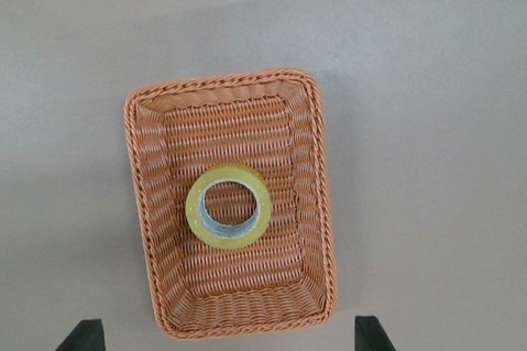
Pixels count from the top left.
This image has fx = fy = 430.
required lateral move for the shallow orange-yellow woven tray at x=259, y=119	right
the tape sideways distance from gripper (centimetres; count right as positive)	-3.6
measured depth of the tape (centimetres)	57.0
TCP to the shallow orange-yellow woven tray along tool axis (centimetres)	43.4
